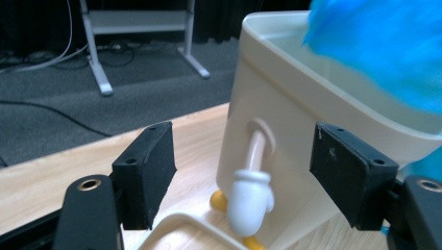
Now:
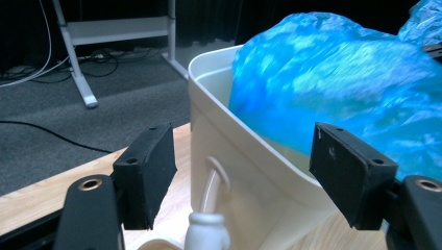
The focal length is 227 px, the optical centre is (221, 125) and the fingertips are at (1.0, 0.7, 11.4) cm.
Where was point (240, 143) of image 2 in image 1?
[300, 94]
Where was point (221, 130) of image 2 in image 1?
[276, 85]
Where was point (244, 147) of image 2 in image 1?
[304, 98]
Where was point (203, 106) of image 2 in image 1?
[261, 63]
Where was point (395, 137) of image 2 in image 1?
out of view
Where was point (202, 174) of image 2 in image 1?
[241, 140]
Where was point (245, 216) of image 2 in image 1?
[288, 181]
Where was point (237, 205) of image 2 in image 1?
[279, 169]
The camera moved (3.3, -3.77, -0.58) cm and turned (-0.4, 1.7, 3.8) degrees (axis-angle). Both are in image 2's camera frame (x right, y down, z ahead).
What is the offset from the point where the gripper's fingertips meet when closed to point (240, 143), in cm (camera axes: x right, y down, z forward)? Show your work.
In image 1: (300, 94)
Lens distortion: small
With the camera's turn undone = (300, 94) rotated by (0.4, -1.7, -3.8) degrees = (290, 88)
Shift in y = 88 - 143 = -55 px
Pixels from centre = 88 - 125 = -37 px
Depth = (focal length · move down - pixels from centre · move ahead) / shift = (227 · (-3.77) - (-37) · (-0.58)) / (-55) = (-855.79 - 21.46) / (-55) = -877.25 / (-55) = 15.9 cm
Right of the camera = (x - centre x) · depth / focal length = (240 - 221) · 15.9 / 227 = 1.3 cm
Down from the camera = (y - centre y) · depth / focal length = (143 - 125) · 15.9 / 227 = 1.3 cm
From the fingertips = (right, down, depth) - fingertips = (1.3, 1.3, 15.9) - (1.0, 0.7, 11.4) = (0.3, 0.6, 4.5) cm
If I closed now, would that point be between the fingertips? no
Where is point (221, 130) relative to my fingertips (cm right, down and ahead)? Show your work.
In image 1: (276, 85)
Lens distortion: small
With the camera's turn undone = (276, 85) rotated by (0.4, -1.7, -3.8) degrees = (266, 80)
Shift in y = 80 - 130 = -50 px
Pixels from centre = 80 - 125 = -45 px
Depth = (focal length · move down - pixels from centre · move ahead) / shift = (227 · (-3.77) - (-45) · (-0.58)) / (-50) = (-855.79 - 26.1) / (-50) = -881.89 / (-50) = 17.6 cm
Right of the camera = (x - centre x) · depth / focal length = (221 - 221) · 17.6 / 227 = 0.0 cm
Down from the camera = (y - centre y) · depth / focal length = (130 - 125) · 17.6 / 227 = 0.4 cm
From the fingertips = (right, down, depth) - fingertips = (0.0, 0.4, 17.6) - (1.0, 0.7, 11.4) = (-1.0, -0.3, 6.2) cm
If I closed now, would that point be between the fingertips? no
